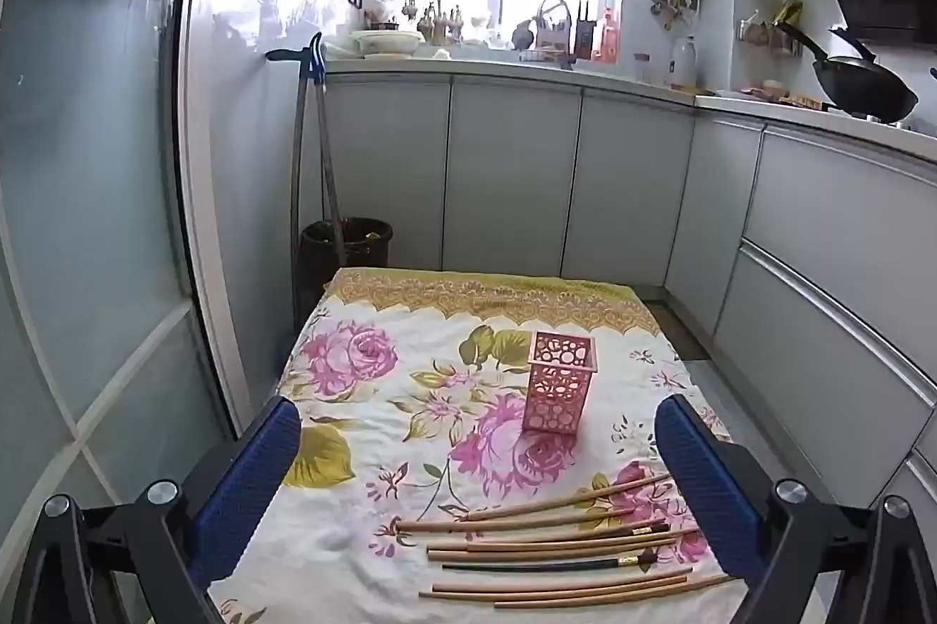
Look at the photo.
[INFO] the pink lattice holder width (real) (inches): 2.7
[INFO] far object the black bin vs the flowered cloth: black bin
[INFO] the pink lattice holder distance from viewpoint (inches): 19.4
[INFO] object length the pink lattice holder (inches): 4.7
